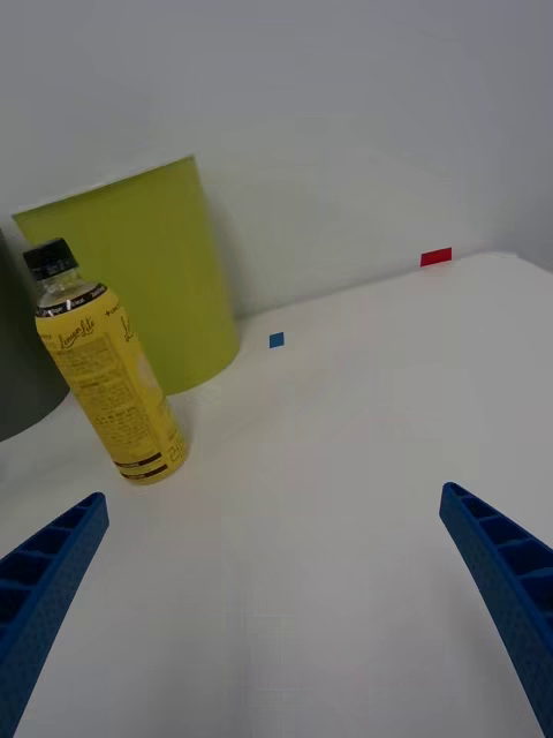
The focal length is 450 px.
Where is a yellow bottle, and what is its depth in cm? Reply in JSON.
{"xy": [106, 375], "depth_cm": 33.4}
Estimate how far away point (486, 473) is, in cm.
30.5
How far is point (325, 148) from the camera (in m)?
0.55
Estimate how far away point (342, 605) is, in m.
0.25
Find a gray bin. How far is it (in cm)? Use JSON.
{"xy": [19, 379], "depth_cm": 52.0}
